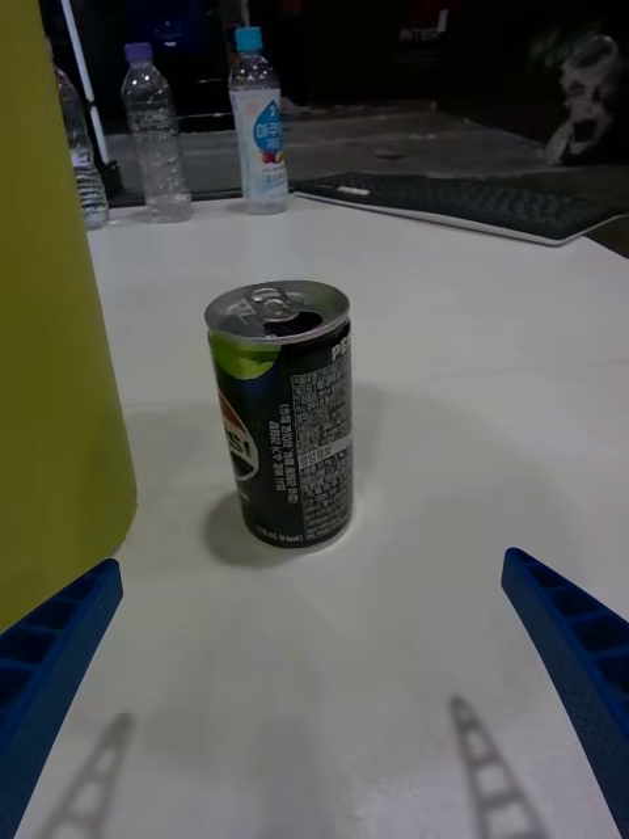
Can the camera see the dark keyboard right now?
yes
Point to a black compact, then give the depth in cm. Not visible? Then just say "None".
None
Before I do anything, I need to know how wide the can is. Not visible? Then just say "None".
about 5.0 centimeters
